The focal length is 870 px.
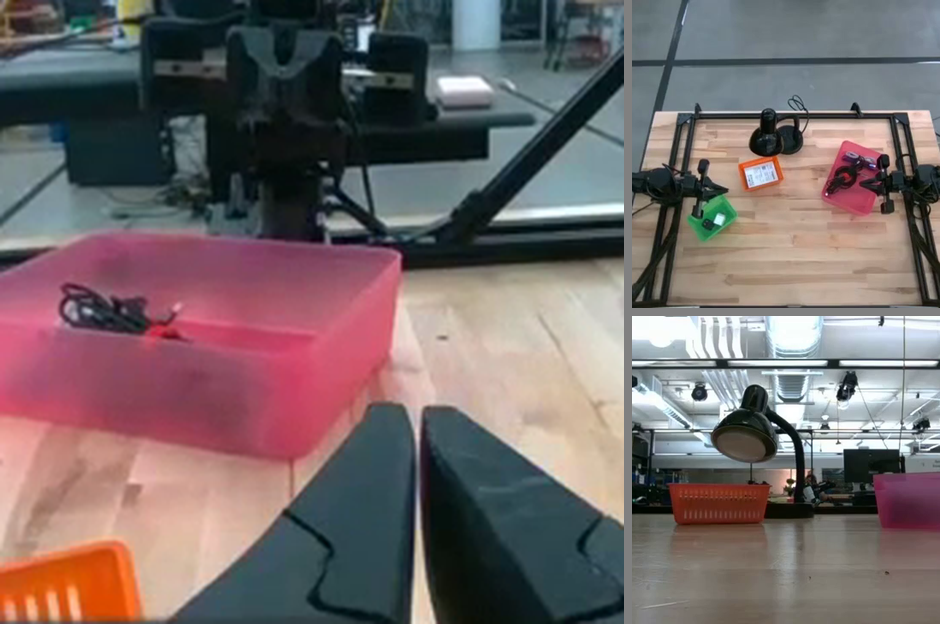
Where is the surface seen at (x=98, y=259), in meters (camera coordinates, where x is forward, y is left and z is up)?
(0.643, 0.156, 0.039)

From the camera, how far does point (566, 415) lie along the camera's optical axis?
48.2 centimetres

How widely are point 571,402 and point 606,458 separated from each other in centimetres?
5.7

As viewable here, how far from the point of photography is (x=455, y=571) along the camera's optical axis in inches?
3.32

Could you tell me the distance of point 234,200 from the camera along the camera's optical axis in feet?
2.163

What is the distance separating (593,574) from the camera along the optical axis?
2.53 inches

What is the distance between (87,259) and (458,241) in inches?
11.74

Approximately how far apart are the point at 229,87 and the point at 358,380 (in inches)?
7.95

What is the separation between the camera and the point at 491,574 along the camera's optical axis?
0.073m

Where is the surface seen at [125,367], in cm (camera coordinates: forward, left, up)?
(47.9, 10.1, -3.0)

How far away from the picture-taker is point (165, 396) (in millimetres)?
477

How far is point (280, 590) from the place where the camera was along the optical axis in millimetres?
62

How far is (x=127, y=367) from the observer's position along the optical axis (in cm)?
47.8

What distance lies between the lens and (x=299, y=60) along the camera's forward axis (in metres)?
0.531

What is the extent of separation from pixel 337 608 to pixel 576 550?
0.070ft

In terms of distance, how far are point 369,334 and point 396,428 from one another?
16.52 inches

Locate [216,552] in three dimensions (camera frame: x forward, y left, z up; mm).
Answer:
(400, 43, -109)
